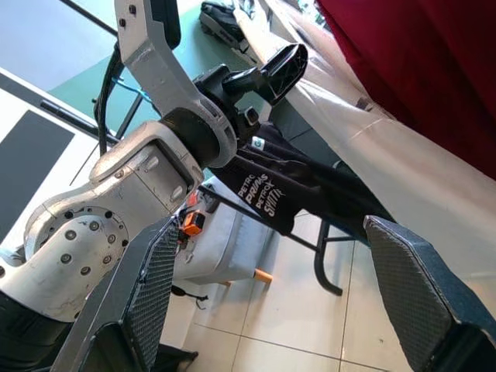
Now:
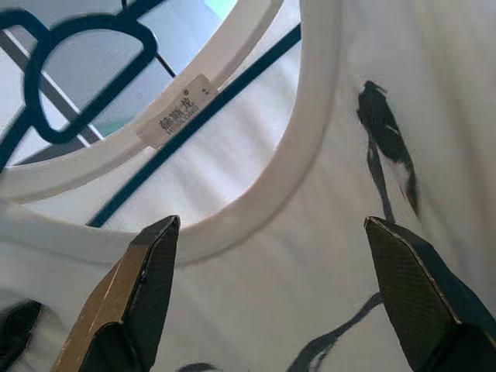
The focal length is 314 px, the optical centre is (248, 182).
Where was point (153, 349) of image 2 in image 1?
on the gripper
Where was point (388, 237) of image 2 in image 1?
on the gripper
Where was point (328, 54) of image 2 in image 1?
out of view
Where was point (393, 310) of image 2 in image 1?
on the gripper
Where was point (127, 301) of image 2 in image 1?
on the gripper
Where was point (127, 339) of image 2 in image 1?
on the gripper
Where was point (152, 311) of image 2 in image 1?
on the gripper
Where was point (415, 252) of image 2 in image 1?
on the gripper
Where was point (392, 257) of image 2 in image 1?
on the gripper
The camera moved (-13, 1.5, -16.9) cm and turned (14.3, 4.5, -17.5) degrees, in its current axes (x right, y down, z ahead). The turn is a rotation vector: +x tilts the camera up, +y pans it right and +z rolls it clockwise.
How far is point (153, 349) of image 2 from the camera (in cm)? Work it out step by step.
Same point in image 1: it moves with the camera, so can't triangulate
Estimated depth ≈ 8.2 cm
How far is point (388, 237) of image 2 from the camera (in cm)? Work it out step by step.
Same point in image 1: it moves with the camera, so can't triangulate
Estimated depth ≈ 9.2 cm
